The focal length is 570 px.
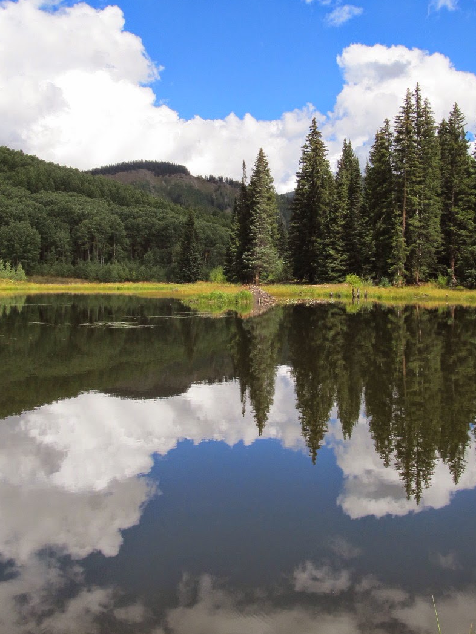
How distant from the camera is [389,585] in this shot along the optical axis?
214 inches

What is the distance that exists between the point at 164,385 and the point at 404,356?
8.00 m

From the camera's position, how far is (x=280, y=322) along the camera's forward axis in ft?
104

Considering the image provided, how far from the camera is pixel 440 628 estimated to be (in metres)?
4.76

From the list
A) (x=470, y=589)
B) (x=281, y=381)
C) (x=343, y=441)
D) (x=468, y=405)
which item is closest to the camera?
(x=470, y=589)

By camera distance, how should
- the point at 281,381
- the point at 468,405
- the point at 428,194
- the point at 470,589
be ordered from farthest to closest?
the point at 428,194, the point at 281,381, the point at 468,405, the point at 470,589

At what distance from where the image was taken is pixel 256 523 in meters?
6.92

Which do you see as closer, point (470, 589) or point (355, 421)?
point (470, 589)

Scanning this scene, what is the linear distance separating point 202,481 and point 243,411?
414cm

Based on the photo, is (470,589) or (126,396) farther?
(126,396)

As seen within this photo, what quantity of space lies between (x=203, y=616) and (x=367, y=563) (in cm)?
174

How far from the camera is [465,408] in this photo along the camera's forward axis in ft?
38.3

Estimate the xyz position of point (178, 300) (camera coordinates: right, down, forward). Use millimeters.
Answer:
(-5862, -1707, 57069)

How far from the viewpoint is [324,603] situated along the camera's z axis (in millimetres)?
5200

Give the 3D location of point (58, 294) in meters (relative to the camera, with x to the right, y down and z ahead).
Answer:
(-21.76, -2.94, 70.75)

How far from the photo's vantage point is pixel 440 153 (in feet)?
218

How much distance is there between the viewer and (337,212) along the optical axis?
64149mm

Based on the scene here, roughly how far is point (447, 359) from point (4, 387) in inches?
504

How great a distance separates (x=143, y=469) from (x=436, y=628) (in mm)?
5055

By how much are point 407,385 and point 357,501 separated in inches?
284

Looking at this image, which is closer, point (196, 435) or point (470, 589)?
point (470, 589)

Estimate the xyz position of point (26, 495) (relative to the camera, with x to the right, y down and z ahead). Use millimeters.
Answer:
(-2745, 2300, 7860)

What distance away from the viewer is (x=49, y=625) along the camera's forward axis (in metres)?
5.04
